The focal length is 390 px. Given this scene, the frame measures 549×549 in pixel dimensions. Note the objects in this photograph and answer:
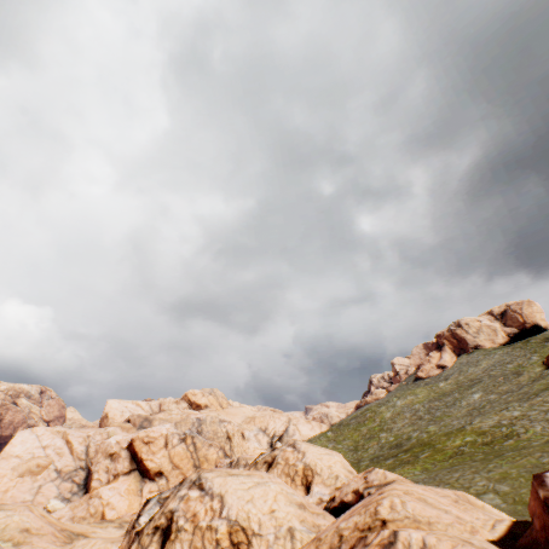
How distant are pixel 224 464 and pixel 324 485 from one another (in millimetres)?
27694

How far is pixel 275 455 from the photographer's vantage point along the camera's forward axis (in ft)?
113

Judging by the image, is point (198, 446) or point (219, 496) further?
point (198, 446)

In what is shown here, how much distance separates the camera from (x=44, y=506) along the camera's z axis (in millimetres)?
62488

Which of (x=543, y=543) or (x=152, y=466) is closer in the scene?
(x=543, y=543)

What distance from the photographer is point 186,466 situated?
215 ft

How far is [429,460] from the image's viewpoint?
42.6m

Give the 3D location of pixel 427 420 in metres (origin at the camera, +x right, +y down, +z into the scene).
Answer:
(27.33, 27.14, 70.86)

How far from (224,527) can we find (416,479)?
2250 cm

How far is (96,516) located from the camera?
181 ft

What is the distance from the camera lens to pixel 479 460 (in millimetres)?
34712

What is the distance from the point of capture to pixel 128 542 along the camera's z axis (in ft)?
64.3

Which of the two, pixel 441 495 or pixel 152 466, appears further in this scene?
pixel 152 466

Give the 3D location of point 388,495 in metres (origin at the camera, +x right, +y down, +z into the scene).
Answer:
(4.44, 8.85, 15.04)

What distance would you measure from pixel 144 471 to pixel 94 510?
34.6 feet

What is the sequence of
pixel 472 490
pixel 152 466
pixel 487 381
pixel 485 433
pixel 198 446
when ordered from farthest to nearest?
pixel 487 381 → pixel 198 446 → pixel 152 466 → pixel 485 433 → pixel 472 490

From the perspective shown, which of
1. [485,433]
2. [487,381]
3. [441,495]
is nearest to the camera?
[441,495]

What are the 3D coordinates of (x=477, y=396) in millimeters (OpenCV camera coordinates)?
(37055, 23289, 73547)

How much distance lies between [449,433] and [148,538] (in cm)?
4467

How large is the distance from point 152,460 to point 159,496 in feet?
155

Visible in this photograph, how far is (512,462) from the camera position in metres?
28.4

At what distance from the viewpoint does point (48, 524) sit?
3089 cm

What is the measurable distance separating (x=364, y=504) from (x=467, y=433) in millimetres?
40002
